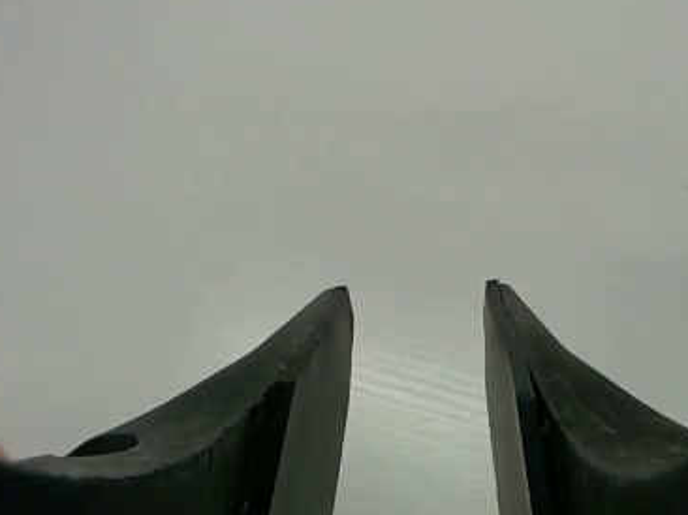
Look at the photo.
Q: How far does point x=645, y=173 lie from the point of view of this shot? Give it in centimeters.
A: about 30.0cm
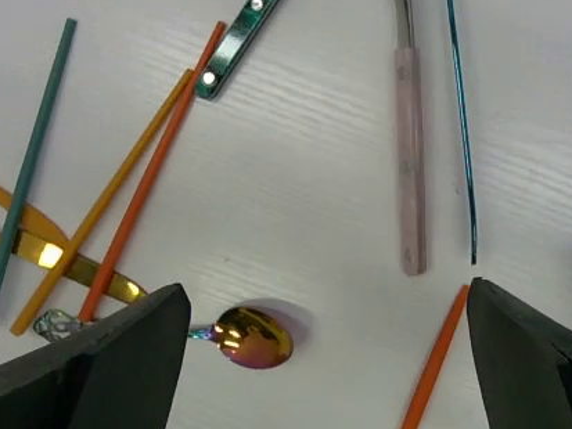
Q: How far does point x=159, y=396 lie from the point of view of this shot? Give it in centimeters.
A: about 12.8cm
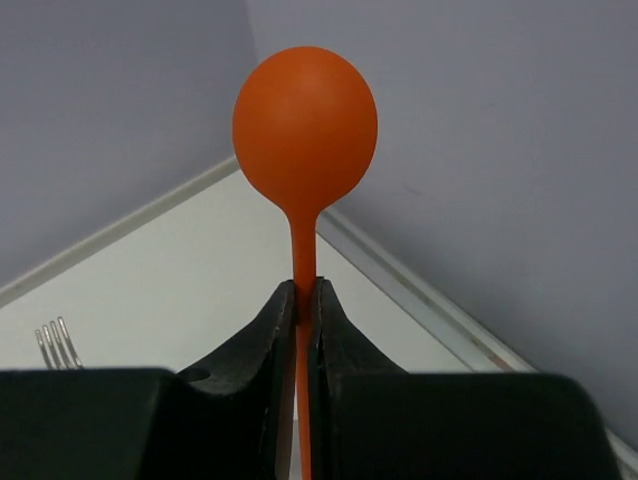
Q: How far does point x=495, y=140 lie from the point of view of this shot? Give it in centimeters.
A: about 31.3cm
